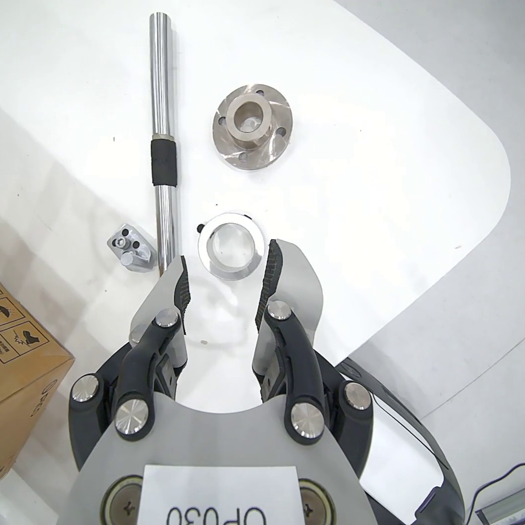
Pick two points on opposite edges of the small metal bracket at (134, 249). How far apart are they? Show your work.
Actual size ≈ 2.9 cm
Edge pixels: (121, 263), (146, 238)
Apparent size = √((146 − 121)² + (263 − 238)²) = 35 px
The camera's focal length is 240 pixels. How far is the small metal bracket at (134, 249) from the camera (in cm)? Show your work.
Distance = focal length × actual size / apparent size = 240 × 2.9 / 35 = 19.9 cm
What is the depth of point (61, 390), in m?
0.244
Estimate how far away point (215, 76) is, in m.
0.172
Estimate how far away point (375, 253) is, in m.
0.162
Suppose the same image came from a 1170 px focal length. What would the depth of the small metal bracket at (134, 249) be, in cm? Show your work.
Distance = focal length × actual size / apparent size = 1170 × 2.9 / 35 = 96.9 cm
